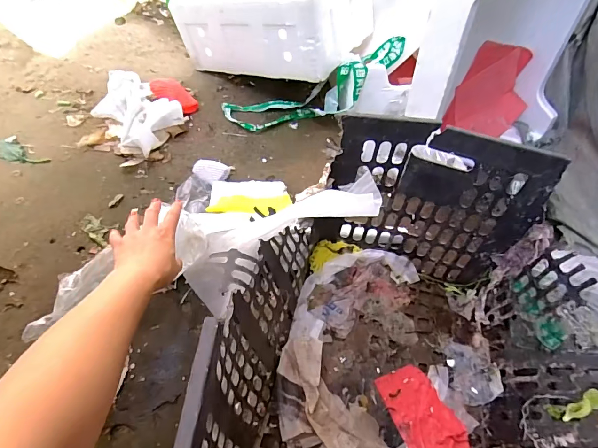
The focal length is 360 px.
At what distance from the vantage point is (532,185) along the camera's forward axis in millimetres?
586

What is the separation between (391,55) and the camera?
105.9cm

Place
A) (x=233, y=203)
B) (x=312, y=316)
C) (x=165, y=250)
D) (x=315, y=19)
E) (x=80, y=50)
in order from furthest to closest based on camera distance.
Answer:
(x=80, y=50) > (x=315, y=19) > (x=233, y=203) > (x=312, y=316) > (x=165, y=250)

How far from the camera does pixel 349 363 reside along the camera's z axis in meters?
0.668

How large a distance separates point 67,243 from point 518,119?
1278mm

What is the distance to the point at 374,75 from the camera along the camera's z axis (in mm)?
1053

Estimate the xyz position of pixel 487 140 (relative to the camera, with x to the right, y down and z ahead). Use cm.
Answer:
(30.1, -13.4, 57.0)

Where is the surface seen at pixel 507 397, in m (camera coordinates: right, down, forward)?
(0.356, 0.297, 0.608)

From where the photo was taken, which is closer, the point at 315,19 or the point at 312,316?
the point at 312,316

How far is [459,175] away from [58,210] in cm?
88.8

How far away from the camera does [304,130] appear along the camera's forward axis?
1.117m

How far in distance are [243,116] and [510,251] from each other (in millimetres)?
833

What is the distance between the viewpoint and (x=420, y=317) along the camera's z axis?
74.1cm

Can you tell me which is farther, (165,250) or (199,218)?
(199,218)

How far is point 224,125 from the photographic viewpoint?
1.110 meters

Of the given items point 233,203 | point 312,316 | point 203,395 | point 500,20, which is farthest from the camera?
point 500,20

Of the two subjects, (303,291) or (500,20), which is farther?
(500,20)

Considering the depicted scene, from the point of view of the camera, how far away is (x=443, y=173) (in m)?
0.621

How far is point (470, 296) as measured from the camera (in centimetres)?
76.3

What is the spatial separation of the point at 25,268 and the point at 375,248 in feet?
2.470

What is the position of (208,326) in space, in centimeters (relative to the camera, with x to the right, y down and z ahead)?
(-8.6, 9.8, 33.9)

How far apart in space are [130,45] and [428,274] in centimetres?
137.1

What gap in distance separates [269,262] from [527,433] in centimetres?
48.0
